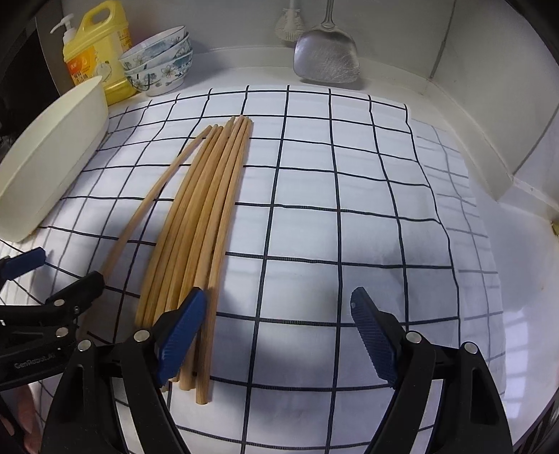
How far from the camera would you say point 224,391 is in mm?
94

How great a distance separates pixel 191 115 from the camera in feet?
0.715

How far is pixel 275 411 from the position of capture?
8.8 cm

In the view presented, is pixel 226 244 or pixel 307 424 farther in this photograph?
pixel 226 244

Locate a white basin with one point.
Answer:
[44,166]

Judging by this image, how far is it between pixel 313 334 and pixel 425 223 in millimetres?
121

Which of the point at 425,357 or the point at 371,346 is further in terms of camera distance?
the point at 371,346

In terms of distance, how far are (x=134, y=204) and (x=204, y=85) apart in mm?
237

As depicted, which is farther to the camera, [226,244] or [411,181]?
[411,181]

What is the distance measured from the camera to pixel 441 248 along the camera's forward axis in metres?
0.136

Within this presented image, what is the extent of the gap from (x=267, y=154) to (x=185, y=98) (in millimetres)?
153

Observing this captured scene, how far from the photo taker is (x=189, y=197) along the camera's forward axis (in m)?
0.157

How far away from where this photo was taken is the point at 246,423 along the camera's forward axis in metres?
0.083

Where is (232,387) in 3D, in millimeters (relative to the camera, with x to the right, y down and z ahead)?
(-26, 87, 95)

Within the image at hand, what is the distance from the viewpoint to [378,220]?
0.149 meters

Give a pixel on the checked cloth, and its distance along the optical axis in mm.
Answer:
(348, 209), 154 mm

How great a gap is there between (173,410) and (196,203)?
0.462 feet

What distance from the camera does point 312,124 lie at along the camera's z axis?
0.205m

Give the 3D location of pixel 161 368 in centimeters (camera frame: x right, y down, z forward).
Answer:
(-4.2, 4.9, 5.8)

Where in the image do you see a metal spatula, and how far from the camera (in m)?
(325, 58), 0.229 m
